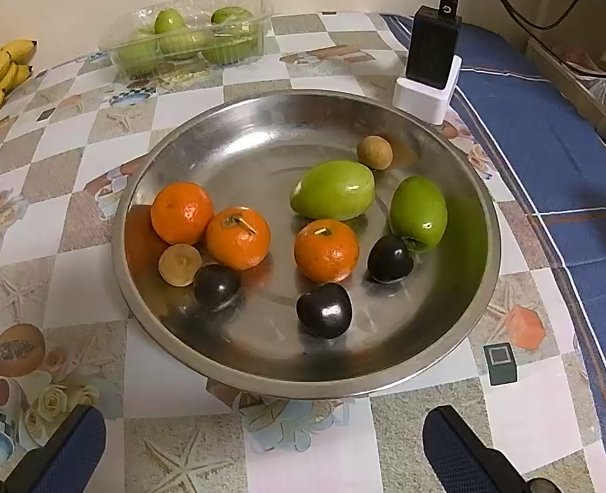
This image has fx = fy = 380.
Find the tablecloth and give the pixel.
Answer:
(313, 469)
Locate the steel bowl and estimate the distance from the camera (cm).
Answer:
(486, 271), 19.4 centimeters
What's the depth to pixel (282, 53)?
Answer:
39.7 centimeters from the camera.
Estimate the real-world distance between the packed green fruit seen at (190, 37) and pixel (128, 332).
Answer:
About 29.8 centimeters, straight-line.
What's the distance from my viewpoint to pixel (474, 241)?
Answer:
Estimated at 21.7 centimeters.
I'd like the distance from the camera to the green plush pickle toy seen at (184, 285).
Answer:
This photo doesn't show any green plush pickle toy.
